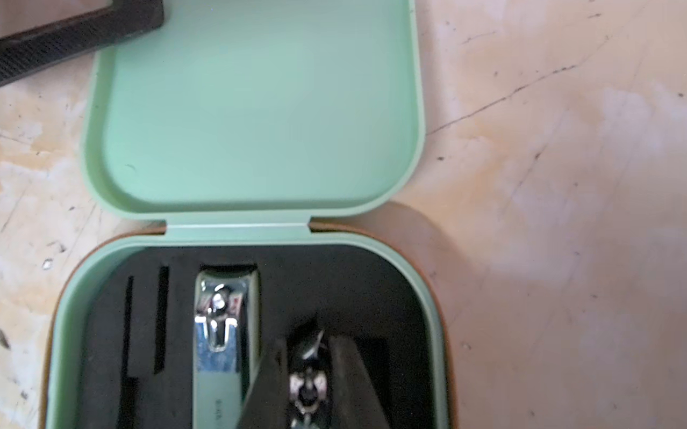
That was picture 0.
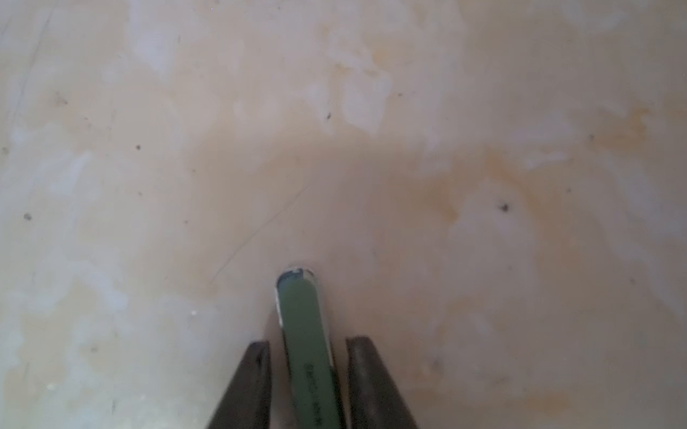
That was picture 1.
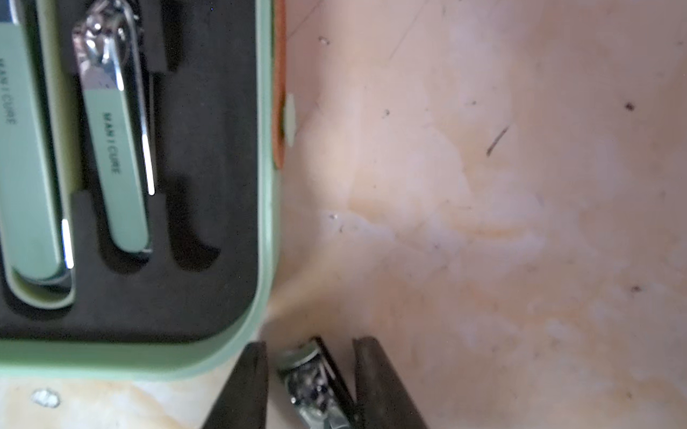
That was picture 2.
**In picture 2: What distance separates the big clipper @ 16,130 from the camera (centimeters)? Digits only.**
7.4

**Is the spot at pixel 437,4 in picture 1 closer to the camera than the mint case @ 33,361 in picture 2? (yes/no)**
No.

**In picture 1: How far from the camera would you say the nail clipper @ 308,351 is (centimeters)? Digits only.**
9.9

